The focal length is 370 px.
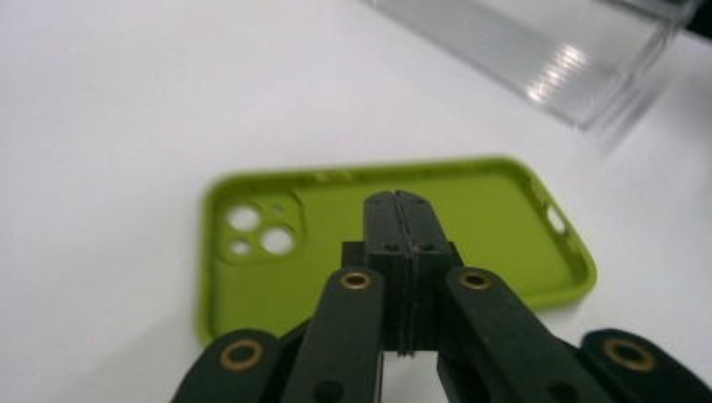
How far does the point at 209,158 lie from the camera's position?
6.83 inches

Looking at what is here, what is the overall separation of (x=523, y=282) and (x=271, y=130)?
0.140 meters

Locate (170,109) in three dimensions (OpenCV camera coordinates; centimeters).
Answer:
(-9.8, -4.8, 19.1)

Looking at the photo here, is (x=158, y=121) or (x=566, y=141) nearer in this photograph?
(x=158, y=121)

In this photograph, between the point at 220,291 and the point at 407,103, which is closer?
the point at 220,291

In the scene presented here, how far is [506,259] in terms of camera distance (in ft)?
0.517

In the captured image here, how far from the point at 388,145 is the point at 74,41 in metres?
0.201

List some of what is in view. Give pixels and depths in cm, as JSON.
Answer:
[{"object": "case", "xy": [486, 227], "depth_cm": 16.7}]

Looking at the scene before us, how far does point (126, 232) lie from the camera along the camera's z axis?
0.144 meters

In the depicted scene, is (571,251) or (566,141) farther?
(566,141)

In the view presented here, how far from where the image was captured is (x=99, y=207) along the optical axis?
15.0 cm

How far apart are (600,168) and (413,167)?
11.4cm

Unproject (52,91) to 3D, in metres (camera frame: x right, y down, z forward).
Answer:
(-0.160, -0.058, 0.190)

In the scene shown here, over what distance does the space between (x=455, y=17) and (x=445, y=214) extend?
0.207 m

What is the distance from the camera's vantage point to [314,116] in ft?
0.662

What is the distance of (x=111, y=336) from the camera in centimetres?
12.0

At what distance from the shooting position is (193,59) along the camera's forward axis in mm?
221

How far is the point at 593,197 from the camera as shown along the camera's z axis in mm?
190
